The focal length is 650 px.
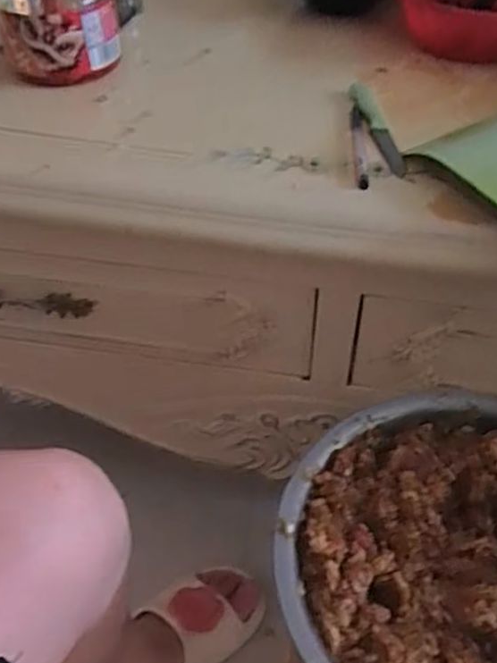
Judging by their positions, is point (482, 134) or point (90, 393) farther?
point (90, 393)

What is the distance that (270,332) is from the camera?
1.992 ft

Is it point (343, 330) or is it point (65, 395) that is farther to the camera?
point (65, 395)

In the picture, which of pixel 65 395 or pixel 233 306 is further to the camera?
pixel 65 395

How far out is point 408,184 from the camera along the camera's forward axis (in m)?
0.52

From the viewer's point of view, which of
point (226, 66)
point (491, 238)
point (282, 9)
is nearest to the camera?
point (491, 238)

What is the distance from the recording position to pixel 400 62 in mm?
692

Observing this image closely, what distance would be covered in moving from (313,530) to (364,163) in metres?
0.30

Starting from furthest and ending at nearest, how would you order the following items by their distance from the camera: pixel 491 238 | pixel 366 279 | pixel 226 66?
pixel 226 66, pixel 366 279, pixel 491 238

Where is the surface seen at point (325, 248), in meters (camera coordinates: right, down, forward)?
(0.062, -0.066, 0.518)

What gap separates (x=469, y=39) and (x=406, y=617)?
1.891 ft

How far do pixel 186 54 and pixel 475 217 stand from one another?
0.39 meters

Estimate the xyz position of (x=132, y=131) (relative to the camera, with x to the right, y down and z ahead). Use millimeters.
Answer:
(-100, -173, 581)

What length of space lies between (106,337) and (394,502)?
14.22 inches

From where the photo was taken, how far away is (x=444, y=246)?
49.7 centimetres

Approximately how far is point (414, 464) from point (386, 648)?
0.405ft

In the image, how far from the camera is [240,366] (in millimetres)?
653

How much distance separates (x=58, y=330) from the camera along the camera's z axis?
26.33 inches

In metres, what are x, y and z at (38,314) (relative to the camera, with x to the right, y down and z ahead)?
(-0.206, -0.015, 0.656)

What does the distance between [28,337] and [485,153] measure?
1.568 ft

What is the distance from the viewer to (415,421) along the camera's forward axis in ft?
1.54

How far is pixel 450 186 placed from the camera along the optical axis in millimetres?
518

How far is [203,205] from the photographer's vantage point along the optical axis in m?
0.52
